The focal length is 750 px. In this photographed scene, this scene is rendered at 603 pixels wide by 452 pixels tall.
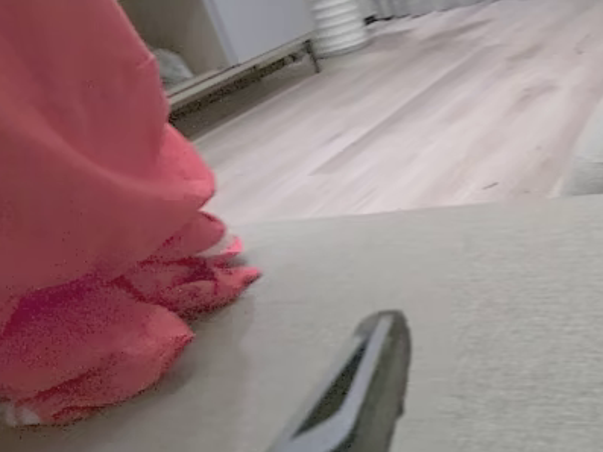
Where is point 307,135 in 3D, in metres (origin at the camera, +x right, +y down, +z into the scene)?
(0.026, -0.276, 2.438)

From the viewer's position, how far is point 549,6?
3.29 metres

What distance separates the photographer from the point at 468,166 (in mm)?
1700

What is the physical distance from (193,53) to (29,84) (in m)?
2.72

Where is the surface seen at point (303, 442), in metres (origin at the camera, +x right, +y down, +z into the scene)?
(0.000, 0.025, 0.090)

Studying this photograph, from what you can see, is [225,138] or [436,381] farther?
[225,138]

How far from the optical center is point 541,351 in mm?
285

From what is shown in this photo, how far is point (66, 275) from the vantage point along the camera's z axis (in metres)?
0.39

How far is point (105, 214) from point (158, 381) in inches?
3.24

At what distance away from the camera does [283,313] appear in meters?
0.41

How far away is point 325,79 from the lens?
3197 millimetres

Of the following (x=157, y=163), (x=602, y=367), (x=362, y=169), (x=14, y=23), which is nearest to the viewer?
(x=602, y=367)

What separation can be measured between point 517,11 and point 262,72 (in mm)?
1180

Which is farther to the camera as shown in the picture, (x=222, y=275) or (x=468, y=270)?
(x=222, y=275)

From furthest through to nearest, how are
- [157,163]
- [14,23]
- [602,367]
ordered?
[157,163] → [14,23] → [602,367]

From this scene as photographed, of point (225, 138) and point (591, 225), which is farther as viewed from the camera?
point (225, 138)

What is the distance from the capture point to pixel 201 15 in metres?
2.92

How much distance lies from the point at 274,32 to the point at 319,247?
2.74 meters

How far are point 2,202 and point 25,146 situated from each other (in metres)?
0.03

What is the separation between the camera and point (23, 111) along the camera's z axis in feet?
1.20

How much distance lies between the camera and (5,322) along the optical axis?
1.286ft

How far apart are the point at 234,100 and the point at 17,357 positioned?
9.824 feet

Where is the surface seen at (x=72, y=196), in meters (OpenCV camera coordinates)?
(-0.094, -0.012, 0.372)
